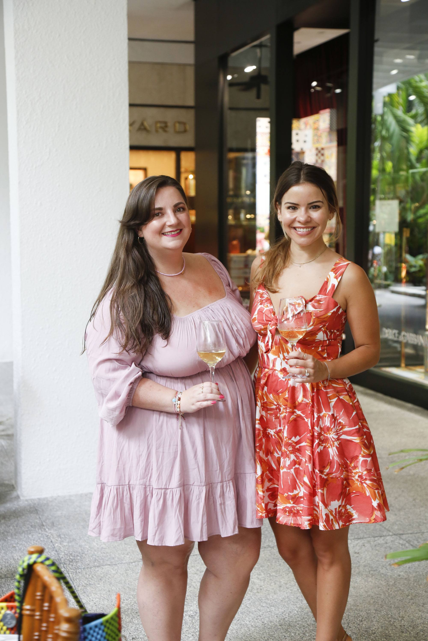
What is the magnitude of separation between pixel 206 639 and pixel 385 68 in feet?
17.8

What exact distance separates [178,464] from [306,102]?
8033 mm

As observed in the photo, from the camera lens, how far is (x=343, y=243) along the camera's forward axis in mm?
8188

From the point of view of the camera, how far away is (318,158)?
8.86 m

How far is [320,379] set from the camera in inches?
76.9

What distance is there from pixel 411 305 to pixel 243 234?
8.20 feet

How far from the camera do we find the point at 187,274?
6.99ft

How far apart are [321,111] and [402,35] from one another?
9.74 feet

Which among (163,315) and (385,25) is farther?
(385,25)

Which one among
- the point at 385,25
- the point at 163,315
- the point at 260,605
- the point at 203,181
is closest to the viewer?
the point at 163,315

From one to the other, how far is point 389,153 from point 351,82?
3.02 ft

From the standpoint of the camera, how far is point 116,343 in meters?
1.91

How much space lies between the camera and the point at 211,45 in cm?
787

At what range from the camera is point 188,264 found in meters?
2.18

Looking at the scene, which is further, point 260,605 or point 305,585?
point 260,605

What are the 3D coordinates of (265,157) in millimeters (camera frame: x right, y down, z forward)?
(589, -1889, 7605)

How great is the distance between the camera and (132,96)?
10984 mm

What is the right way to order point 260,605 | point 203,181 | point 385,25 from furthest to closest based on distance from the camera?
point 203,181
point 385,25
point 260,605

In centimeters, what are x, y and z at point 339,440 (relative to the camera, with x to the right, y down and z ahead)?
(39, 38, 207)

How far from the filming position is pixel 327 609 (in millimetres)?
2096

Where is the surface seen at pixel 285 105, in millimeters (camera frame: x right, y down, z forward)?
(686, -2077, 6352)

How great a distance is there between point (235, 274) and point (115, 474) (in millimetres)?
6365

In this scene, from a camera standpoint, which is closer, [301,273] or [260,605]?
[301,273]
